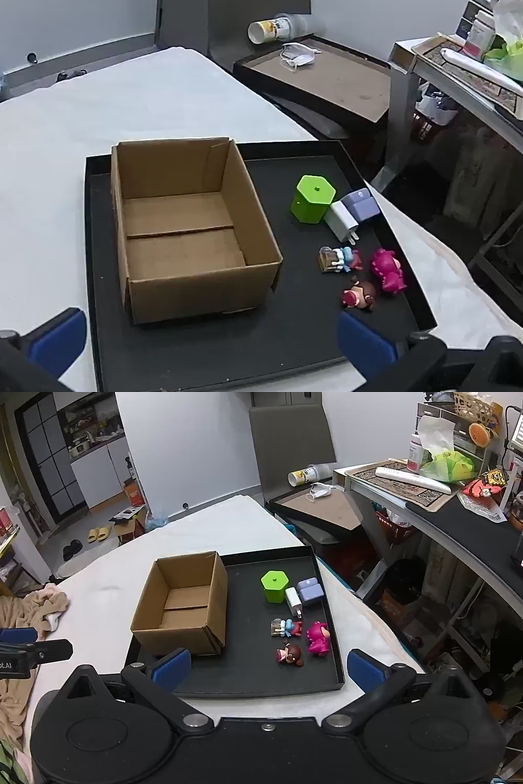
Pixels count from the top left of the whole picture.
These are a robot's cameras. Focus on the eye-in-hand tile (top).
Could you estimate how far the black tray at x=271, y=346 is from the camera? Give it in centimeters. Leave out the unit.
42.1
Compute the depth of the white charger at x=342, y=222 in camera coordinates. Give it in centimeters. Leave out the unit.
51.8
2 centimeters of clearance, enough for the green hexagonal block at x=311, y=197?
No
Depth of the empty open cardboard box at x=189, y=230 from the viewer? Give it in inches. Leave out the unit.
19.7
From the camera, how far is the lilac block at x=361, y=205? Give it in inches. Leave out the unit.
20.8
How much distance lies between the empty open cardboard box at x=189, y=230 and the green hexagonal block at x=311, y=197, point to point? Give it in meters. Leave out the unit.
0.169
